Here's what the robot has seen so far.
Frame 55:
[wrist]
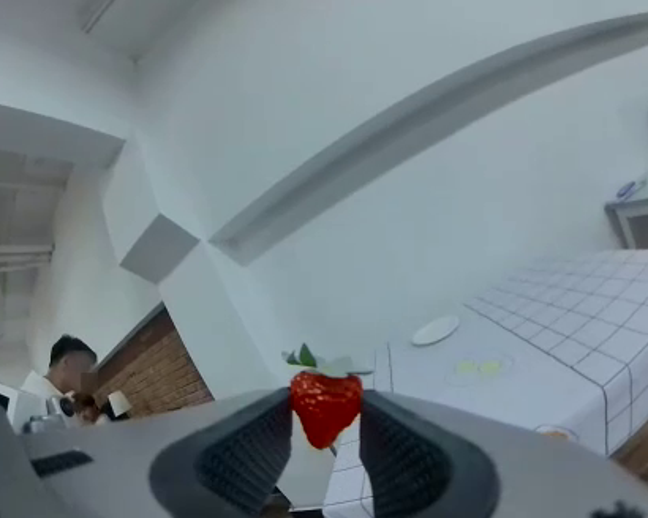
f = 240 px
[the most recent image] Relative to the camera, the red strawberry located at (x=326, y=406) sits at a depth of 9.9cm.
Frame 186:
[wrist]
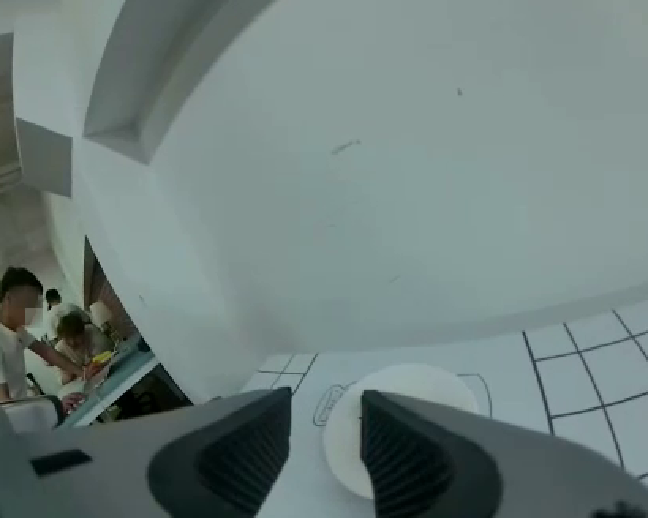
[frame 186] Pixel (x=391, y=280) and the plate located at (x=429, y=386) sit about 20.9cm from each other.
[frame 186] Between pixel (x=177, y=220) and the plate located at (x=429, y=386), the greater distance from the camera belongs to pixel (x=177, y=220).
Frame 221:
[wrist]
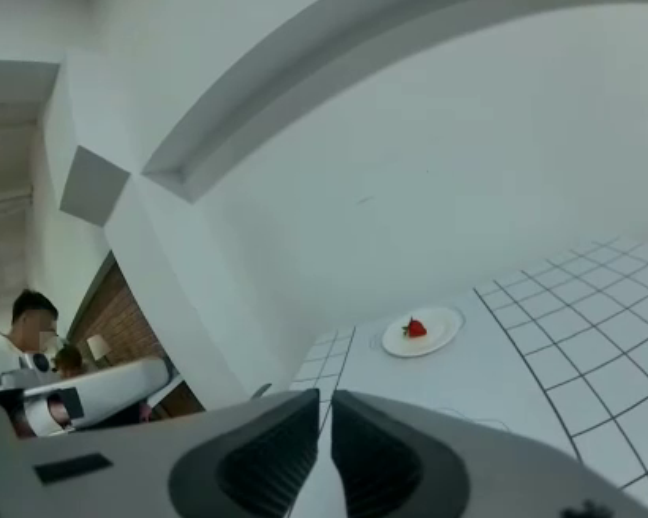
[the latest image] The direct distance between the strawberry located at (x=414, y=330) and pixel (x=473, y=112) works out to 51.9cm.
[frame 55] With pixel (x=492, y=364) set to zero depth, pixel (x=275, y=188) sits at 50.6cm.
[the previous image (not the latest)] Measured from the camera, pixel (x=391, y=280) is 40.9cm away.
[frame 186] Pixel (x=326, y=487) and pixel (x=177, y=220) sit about 73.4cm from each other.
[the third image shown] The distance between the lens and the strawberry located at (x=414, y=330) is 42.5cm.
